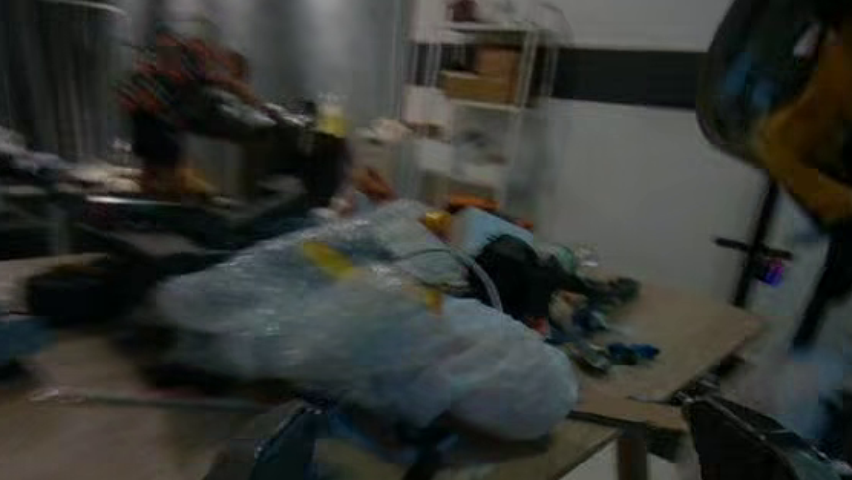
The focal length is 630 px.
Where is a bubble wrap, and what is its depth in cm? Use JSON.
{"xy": [353, 333], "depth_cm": 41.8}
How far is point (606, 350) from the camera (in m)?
0.662
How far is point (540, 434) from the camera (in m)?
0.456
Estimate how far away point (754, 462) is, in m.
0.087
